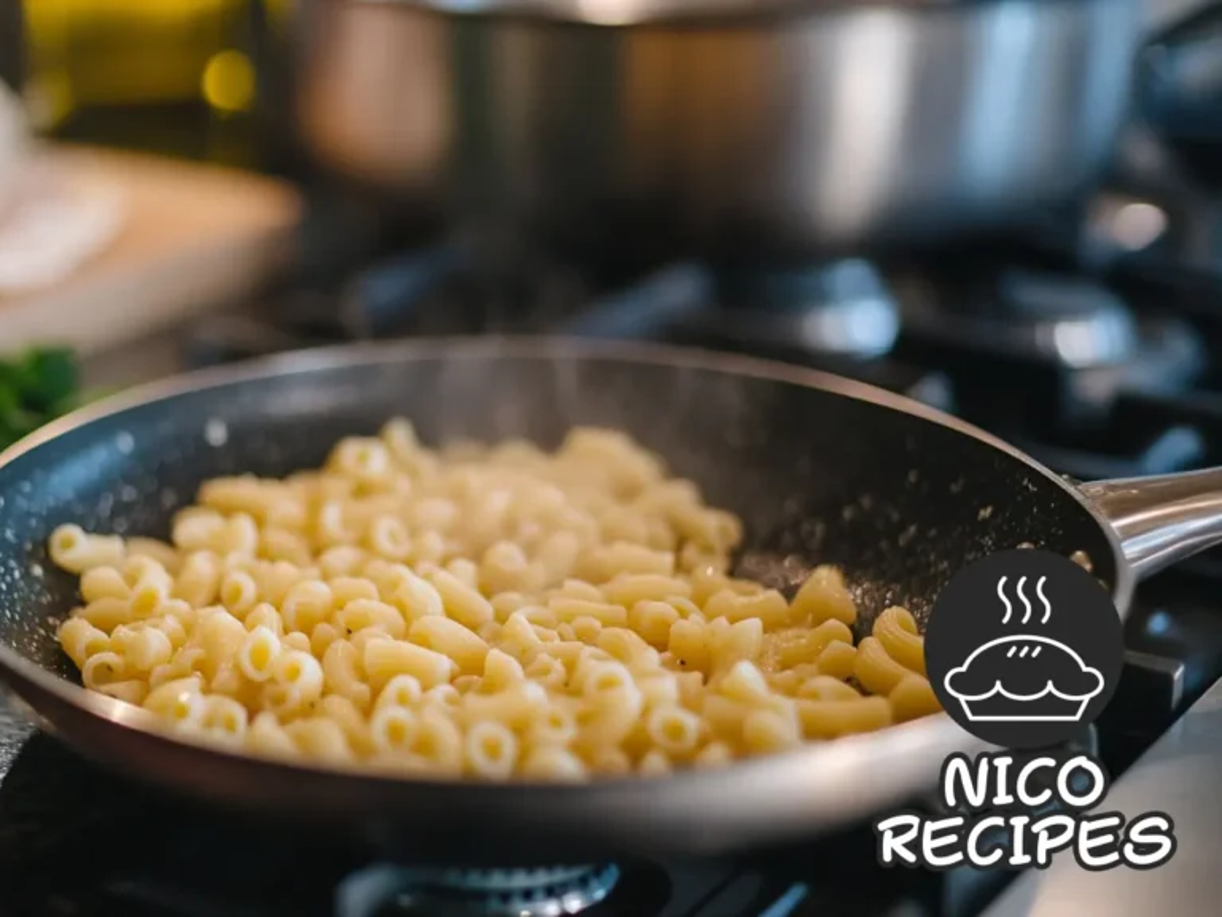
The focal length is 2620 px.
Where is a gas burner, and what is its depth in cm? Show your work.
Pixel: (754, 312)
Opposite edges: (562, 325), (898, 316)
Span in pixels = √((898 - 562)² + (325 - 316)²) = 336 px
Physical span ≈ 9.0 cm
Distance from the camera = focal length × physical span / span in pixels = 2620 × 9.0 / 336 = 70.2 cm
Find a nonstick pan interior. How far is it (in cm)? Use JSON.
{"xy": [527, 390], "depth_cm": 63.1}
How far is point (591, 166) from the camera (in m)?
0.695
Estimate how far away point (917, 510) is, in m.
0.564
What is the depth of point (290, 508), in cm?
58.8
